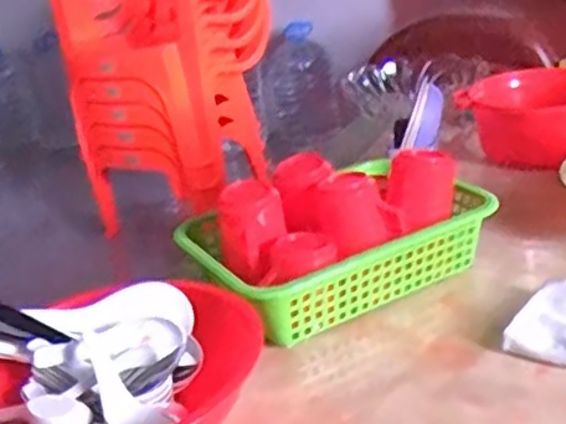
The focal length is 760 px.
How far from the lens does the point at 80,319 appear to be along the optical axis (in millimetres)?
671

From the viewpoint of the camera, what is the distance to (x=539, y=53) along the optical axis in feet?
5.675

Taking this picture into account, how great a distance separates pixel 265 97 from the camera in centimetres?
290.8

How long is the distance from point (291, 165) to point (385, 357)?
227 millimetres

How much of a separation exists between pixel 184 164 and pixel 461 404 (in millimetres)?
1675

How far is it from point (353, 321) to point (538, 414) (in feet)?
0.716

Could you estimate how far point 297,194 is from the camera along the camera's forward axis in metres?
0.767

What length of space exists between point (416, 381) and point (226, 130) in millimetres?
1637

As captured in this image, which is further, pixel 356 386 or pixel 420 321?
pixel 420 321

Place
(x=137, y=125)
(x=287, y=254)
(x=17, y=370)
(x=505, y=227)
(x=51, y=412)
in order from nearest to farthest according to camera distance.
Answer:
(x=51, y=412) → (x=17, y=370) → (x=287, y=254) → (x=505, y=227) → (x=137, y=125)

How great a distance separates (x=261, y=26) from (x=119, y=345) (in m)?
1.722

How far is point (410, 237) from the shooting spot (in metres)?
0.734

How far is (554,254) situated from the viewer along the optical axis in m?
0.826

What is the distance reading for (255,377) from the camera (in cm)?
69.7

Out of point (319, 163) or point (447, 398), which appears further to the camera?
point (319, 163)

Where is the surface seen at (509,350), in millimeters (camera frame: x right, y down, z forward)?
(197, 120, 653)

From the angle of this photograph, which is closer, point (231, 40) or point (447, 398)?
point (447, 398)

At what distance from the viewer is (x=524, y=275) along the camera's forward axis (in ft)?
2.557

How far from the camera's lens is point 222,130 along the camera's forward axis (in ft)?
7.211

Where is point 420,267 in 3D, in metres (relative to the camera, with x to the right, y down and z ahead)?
(0.138, 0.056, 0.761)

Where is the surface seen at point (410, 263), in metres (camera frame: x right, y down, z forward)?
(0.126, 0.051, 0.750)

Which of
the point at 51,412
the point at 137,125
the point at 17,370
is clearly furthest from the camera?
the point at 137,125

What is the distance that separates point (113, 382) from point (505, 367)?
1.068ft
